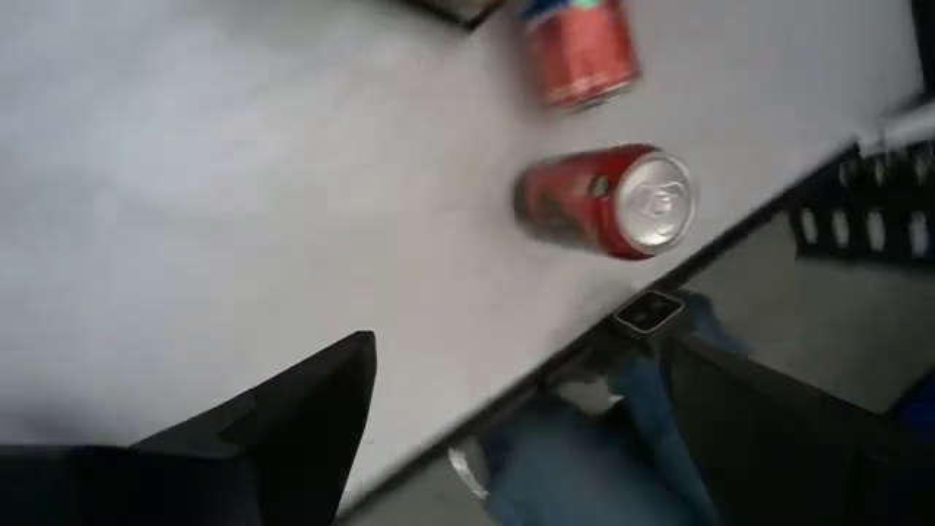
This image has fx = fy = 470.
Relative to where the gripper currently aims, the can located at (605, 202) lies 59 millimetres to the right and 3 millimetres up.
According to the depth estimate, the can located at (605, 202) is 247 millimetres from the camera.
